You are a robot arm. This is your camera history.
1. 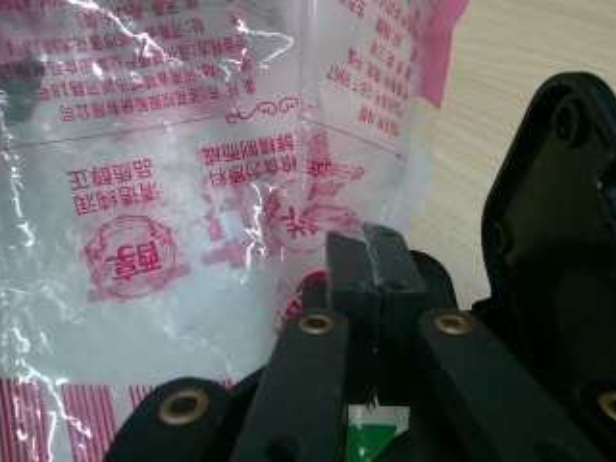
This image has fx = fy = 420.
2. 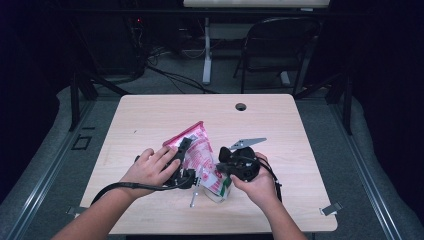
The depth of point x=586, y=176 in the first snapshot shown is 8.0cm.
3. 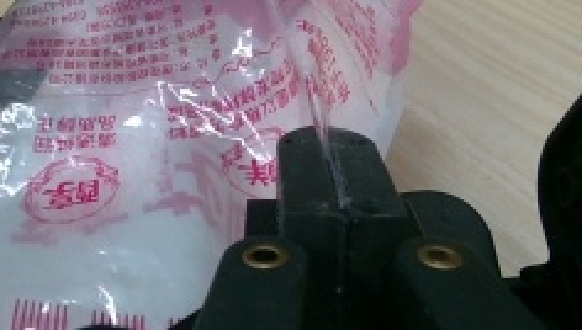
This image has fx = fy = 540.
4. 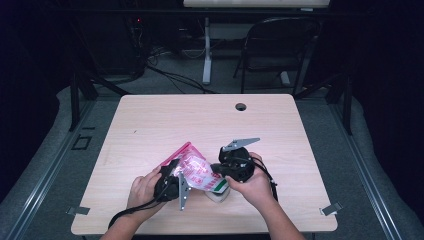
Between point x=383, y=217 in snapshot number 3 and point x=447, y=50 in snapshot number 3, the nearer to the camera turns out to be point x=383, y=217 in snapshot number 3.
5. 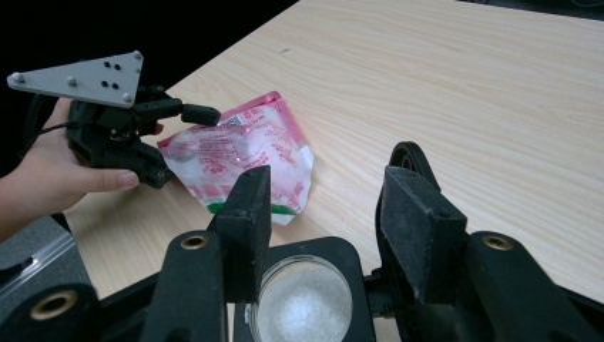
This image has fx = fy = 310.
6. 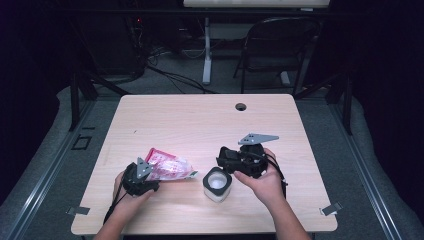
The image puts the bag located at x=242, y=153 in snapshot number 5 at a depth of 31.5cm.
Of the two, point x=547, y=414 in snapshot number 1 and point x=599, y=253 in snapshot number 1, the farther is point x=599, y=253 in snapshot number 1.
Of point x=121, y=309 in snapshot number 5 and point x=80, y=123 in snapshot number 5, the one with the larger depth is point x=80, y=123 in snapshot number 5.
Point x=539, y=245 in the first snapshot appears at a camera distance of 10.4cm.
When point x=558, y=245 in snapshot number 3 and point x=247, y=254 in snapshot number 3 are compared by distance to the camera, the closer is point x=247, y=254 in snapshot number 3.
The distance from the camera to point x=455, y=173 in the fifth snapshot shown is 28.5cm.
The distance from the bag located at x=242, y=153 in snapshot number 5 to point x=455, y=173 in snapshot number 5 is 20.4cm.
